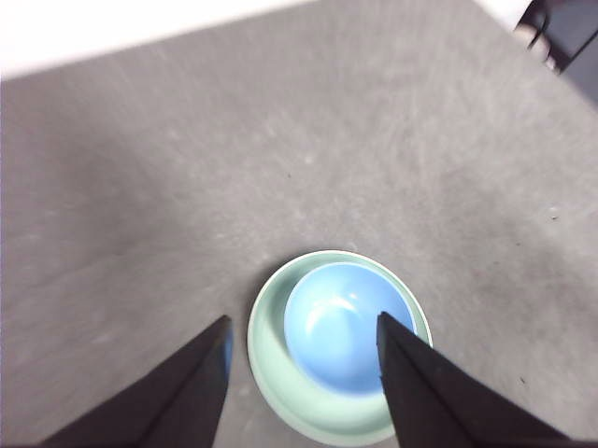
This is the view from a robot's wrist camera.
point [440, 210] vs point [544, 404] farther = point [440, 210]
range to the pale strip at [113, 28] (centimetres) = 55.9
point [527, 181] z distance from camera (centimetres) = 65.1
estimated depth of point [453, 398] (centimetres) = 7.8
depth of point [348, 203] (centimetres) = 55.6
